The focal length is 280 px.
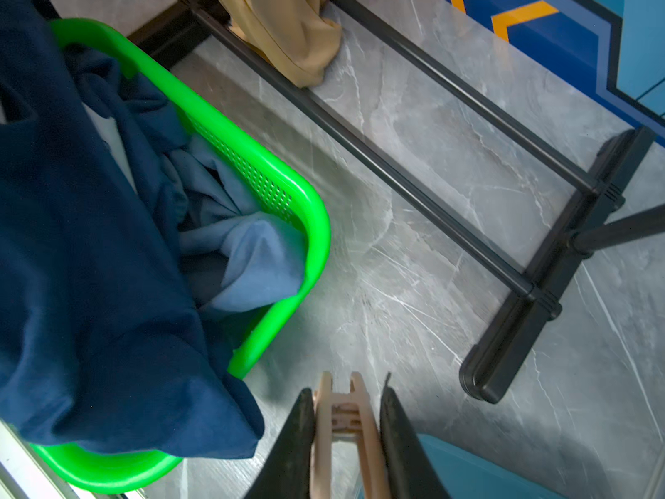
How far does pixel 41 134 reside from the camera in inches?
7.92

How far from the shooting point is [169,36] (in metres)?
0.378

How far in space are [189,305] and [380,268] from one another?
0.668ft

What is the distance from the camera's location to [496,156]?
0.365 meters

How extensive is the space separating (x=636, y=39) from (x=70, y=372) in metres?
0.623

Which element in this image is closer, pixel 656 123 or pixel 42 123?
pixel 42 123

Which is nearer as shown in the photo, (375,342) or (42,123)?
(42,123)

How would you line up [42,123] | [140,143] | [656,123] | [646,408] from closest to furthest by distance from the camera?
[42,123] < [140,143] < [646,408] < [656,123]

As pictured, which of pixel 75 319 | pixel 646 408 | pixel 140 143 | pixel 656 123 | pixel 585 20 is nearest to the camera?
pixel 75 319

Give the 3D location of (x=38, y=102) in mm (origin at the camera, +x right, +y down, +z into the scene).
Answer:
(-209, -97, 209)

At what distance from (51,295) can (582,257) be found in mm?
447

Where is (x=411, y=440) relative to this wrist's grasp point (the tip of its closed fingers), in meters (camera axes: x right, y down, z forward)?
(0.014, -0.004, -0.026)

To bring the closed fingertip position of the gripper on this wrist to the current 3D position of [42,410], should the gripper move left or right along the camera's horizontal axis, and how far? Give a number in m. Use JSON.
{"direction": "left", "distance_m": 0.136}

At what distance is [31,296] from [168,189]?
124 millimetres

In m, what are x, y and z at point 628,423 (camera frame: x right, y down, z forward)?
(0.327, 0.179, 0.293)

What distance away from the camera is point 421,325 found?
319 millimetres

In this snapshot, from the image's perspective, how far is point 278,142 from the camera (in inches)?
14.63

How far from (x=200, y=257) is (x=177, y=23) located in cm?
31.4

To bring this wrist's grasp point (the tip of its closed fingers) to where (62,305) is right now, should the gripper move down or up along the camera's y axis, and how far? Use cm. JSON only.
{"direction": "up", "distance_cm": 2.2}

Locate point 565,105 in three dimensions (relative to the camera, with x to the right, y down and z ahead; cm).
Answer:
(34.0, -19.5, 38.3)

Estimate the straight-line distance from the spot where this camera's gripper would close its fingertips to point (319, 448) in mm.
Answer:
22

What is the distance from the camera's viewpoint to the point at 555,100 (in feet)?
1.263

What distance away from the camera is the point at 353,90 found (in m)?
0.389

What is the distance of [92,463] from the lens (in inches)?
8.23

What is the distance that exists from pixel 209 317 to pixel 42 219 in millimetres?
117

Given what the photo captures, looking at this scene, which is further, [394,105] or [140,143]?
[394,105]

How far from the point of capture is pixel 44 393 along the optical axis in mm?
136
